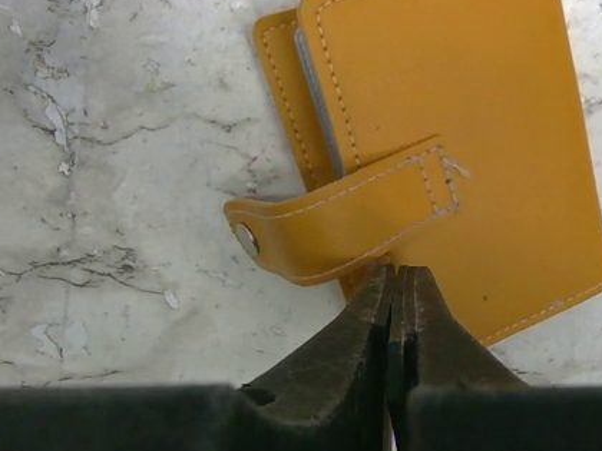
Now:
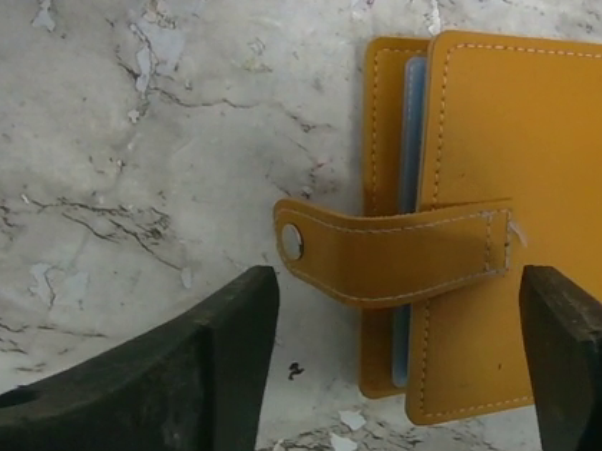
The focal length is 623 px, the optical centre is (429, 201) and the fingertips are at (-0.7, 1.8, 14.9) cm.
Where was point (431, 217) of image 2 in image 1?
[357, 178]
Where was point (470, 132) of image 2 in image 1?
[370, 84]
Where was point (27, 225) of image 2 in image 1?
[12, 295]
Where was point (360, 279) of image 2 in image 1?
[311, 258]
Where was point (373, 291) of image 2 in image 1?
[326, 265]
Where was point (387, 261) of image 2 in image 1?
[331, 233]
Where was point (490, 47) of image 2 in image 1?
out of view
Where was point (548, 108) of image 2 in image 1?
[447, 32]
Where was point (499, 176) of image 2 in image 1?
[416, 118]
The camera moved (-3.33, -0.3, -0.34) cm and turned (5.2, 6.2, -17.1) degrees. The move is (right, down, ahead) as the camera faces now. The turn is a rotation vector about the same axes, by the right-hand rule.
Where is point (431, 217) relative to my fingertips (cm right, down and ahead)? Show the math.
Match in image 1: (357, 178)
Lens distortion: small
With the camera's turn undone = (357, 178) rotated by (-5.2, -6.2, 17.1) degrees = (290, 203)
Parallax in x = 290 - 431 = -141 px
Pixels from centre = 290 - 429 = -139 px
Depth = (focal length * move right - pixels from centre * move ahead) / parallax = (623 * (-3.33) - (-139) * (-0.34)) / (-141) = (-2074.59 - 47.26) / (-141) = -2121.85 / (-141) = 15.0 cm
Right of the camera = (x - centre x) * depth / focal length = (431 - 429) * 15.0 / 623 = 0.0 cm
Down from the camera = (y - centre y) * depth / focal length = (217 - 201) * 15.0 / 623 = 0.4 cm
Offset = (right, down, depth) - fingertips = (0.0, 0.4, 15.0) - (-0.7, 1.8, 14.9) = (0.7, -1.4, 0.1) cm
Between the fingers? maybe
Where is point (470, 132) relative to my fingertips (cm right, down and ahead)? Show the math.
Match in image 1: (370, 84)
Lens distortion: small
With the camera's turn undone = (370, 84) rotated by (-5.2, -6.2, 17.1) degrees = (332, 118)
Parallax in x = 332 - 470 = -138 px
Pixels from centre = 332 - 429 = -97 px
Depth = (focal length * move right - pixels from centre * move ahead) / parallax = (623 * (-3.33) - (-97) * (-0.34)) / (-138) = (-2074.59 - 32.98) / (-138) = -2107.57 / (-138) = 15.3 cm
Right of the camera = (x - centre x) * depth / focal length = (470 - 429) * 15.3 / 623 = 1.0 cm
Down from the camera = (y - centre y) * depth / focal length = (132 - 201) * 15.3 / 623 = -1.7 cm
Offset = (right, down, depth) - fingertips = (1.0, -1.7, 15.3) - (-0.7, 1.8, 14.9) = (1.7, -3.5, 0.4) cm
Between the fingers? no
